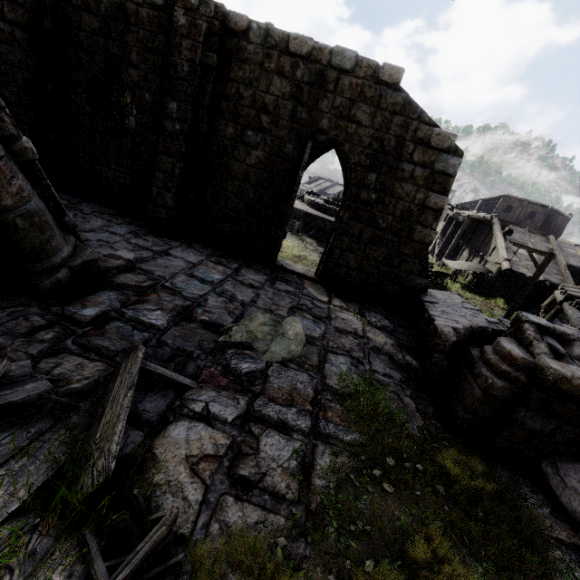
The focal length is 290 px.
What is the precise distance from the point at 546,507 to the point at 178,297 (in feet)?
22.8

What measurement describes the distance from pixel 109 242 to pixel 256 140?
4851mm

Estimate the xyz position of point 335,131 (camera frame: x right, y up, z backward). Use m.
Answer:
(1.24, 4.29, -7.87)

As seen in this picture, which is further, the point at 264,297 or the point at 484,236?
the point at 484,236

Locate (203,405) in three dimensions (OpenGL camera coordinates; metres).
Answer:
(-1.18, -1.57, -3.95)

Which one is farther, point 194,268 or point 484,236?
point 484,236

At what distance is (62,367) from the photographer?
3816mm

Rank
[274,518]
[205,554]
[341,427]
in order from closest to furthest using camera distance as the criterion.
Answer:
[205,554] < [274,518] < [341,427]

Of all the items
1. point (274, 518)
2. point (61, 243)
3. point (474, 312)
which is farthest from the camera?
point (474, 312)

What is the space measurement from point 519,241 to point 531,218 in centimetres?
2236

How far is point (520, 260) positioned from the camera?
73.5 ft

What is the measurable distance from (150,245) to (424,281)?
26.3 feet

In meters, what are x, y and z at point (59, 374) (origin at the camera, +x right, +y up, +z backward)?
(-2.95, -1.08, -3.71)

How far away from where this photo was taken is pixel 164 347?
15.4 feet

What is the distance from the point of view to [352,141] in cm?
788

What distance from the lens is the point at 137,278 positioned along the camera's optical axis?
6230 millimetres

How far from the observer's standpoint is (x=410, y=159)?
306 inches

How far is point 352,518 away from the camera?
316 centimetres

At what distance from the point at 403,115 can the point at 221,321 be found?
6.88 metres

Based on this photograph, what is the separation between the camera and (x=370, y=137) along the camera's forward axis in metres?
7.77

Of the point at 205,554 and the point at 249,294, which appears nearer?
the point at 205,554

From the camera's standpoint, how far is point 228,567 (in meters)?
2.47

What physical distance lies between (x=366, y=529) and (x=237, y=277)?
19.9ft
